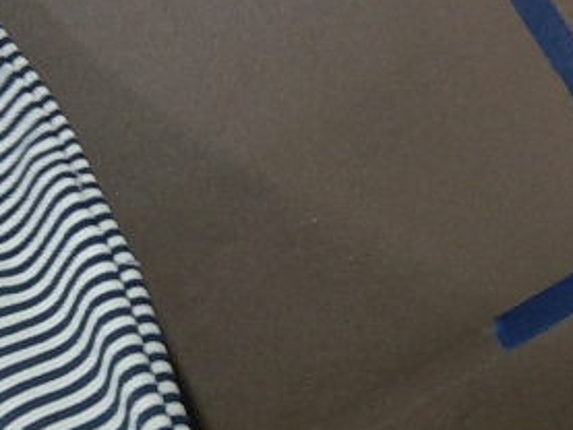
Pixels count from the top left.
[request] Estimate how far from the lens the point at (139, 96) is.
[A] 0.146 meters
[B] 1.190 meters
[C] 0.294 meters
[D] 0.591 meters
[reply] C
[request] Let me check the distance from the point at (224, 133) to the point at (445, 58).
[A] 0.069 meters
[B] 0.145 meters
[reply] A
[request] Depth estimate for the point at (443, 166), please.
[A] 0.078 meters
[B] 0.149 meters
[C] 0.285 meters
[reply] C
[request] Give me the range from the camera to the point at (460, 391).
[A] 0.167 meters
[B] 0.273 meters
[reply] B
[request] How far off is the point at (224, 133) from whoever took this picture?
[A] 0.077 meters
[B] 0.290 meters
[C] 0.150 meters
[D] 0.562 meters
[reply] B
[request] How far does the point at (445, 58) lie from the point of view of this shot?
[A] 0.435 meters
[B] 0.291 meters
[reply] B
